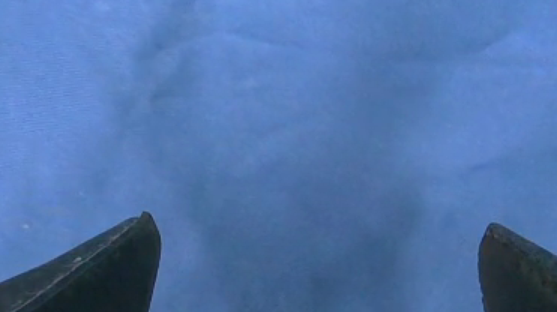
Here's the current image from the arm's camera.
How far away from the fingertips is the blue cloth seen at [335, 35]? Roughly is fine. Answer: 0.06 meters.
